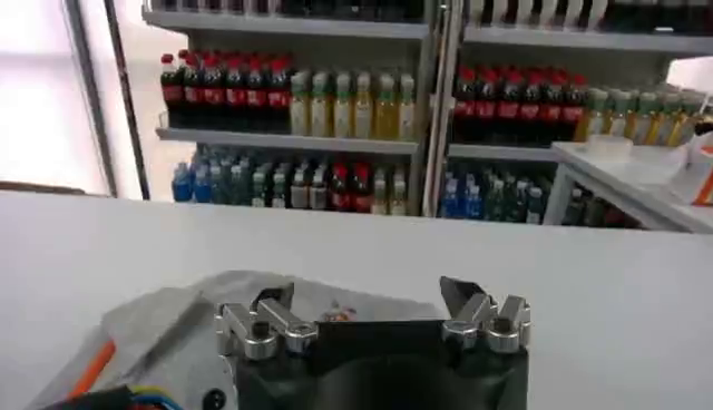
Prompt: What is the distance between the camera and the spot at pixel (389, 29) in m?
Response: About 1.128 metres from the camera.

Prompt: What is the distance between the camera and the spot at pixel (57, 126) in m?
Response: About 1.930 metres from the camera.

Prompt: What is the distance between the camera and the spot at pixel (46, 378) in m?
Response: About 0.259 metres from the camera.

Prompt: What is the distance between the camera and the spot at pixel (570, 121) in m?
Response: About 1.220 metres from the camera.

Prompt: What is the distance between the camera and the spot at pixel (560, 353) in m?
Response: About 0.304 metres from the camera.

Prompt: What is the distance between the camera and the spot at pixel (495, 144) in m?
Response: About 1.231 metres from the camera.

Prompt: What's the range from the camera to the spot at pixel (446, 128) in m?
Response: Depth: 1.095 metres.

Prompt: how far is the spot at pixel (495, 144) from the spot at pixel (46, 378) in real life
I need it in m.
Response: It's about 1.231 metres.

